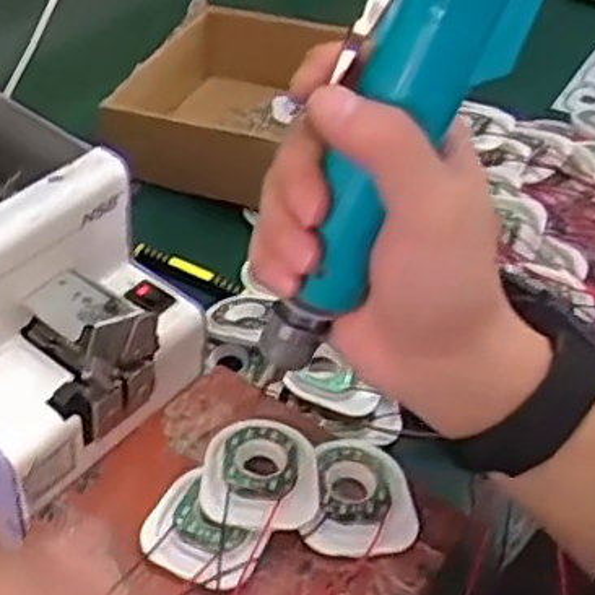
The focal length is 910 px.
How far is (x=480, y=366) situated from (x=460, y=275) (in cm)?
3.4

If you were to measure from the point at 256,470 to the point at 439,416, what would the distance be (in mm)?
99

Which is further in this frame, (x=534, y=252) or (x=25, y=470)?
(x=534, y=252)

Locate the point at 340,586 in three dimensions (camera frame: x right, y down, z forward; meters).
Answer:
(0.017, 0.117, 0.366)

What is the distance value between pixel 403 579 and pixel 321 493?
1.93 inches

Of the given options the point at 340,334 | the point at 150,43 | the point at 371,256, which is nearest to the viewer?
the point at 371,256

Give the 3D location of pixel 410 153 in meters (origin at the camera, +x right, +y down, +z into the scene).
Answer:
(0.034, -0.044, 0.290)

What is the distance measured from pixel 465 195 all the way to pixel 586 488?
13.6 cm

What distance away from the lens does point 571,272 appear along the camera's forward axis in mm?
554

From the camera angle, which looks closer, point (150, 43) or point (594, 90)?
point (594, 90)

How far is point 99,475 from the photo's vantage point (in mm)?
397

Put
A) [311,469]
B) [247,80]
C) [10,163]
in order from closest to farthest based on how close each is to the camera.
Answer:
[311,469] → [10,163] → [247,80]

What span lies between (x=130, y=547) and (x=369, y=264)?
15.7 centimetres

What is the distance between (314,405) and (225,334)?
0.213 feet

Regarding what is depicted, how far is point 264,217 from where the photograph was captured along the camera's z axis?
322mm

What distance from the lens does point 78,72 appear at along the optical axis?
906 millimetres

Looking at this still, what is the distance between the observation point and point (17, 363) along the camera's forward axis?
1.252 feet

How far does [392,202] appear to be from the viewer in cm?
29.5

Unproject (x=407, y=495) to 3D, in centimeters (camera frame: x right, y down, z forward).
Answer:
(4.7, 8.6, 39.8)

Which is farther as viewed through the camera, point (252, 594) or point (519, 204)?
point (519, 204)

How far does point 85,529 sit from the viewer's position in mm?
376

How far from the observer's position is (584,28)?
865 millimetres

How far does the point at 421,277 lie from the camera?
0.986 feet
